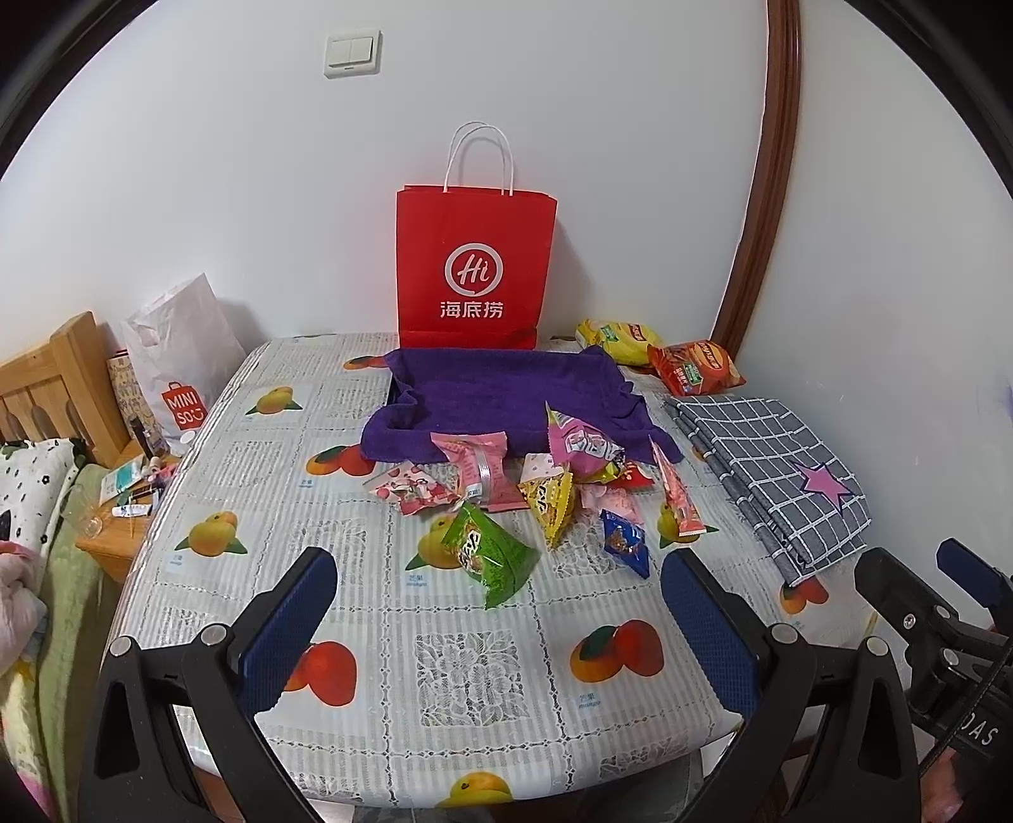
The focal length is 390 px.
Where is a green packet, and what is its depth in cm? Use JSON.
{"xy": [490, 552], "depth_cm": 29.2}
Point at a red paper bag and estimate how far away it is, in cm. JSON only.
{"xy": [473, 249], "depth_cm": 50.8}
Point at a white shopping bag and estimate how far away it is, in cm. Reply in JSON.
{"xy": [184, 349], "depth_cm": 47.1}
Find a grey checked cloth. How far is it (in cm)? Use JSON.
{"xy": [803, 504], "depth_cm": 37.6}
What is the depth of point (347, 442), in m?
0.44
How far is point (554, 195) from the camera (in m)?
0.57
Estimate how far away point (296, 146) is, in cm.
43.1
